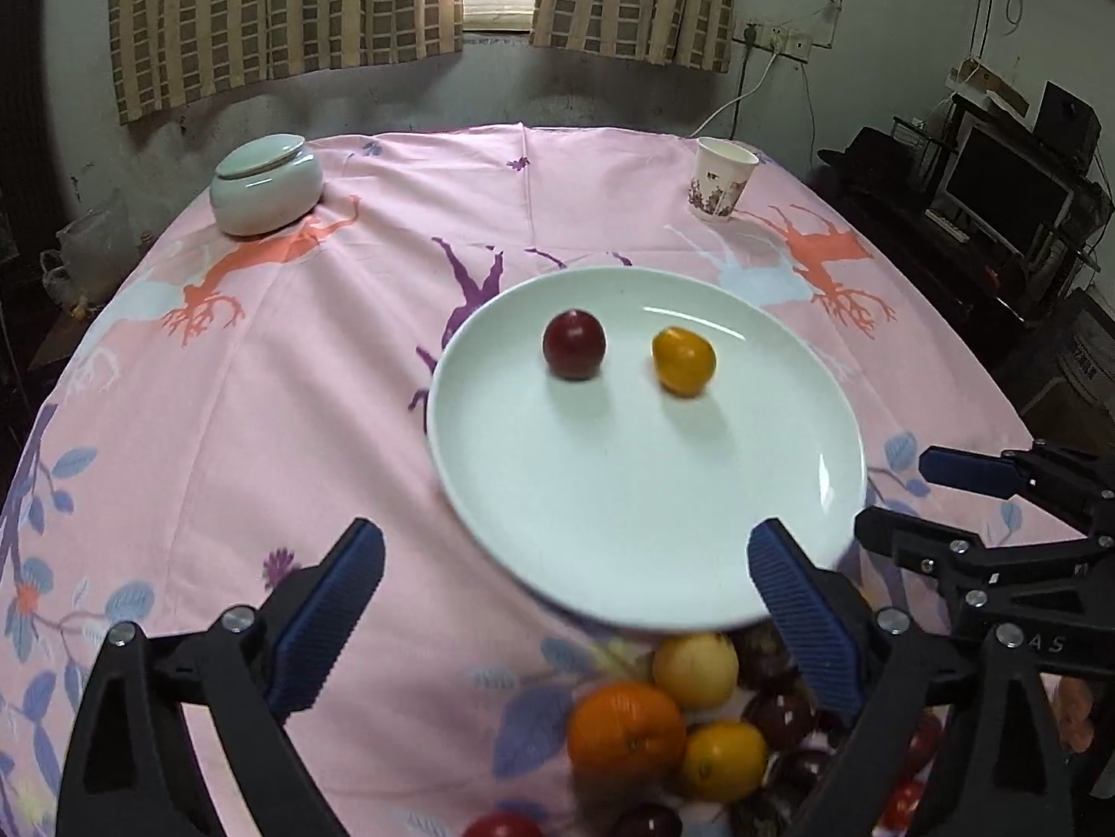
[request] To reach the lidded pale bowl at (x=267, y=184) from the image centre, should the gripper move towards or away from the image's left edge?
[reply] towards
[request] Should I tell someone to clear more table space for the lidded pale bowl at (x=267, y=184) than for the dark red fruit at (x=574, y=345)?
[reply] yes
